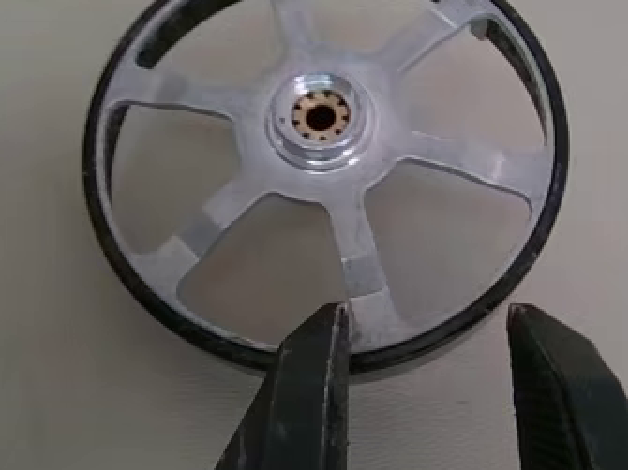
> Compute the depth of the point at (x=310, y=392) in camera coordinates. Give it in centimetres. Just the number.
7.9
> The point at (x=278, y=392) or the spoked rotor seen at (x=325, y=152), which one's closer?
point at (x=278, y=392)
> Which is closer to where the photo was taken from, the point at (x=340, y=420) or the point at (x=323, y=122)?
point at (x=340, y=420)
